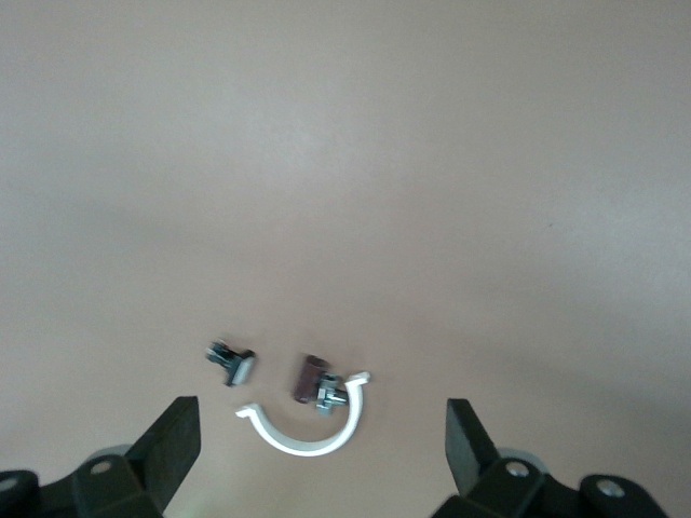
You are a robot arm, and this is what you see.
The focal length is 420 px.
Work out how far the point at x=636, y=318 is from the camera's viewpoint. 508 millimeters
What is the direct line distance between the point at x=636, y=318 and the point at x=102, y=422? 790 millimeters
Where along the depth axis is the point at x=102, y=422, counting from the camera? 669 millimeters
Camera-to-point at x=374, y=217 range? 547 millimeters
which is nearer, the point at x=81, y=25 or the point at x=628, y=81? The point at x=628, y=81
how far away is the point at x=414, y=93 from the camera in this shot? 517 millimeters
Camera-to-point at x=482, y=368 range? 550 millimeters
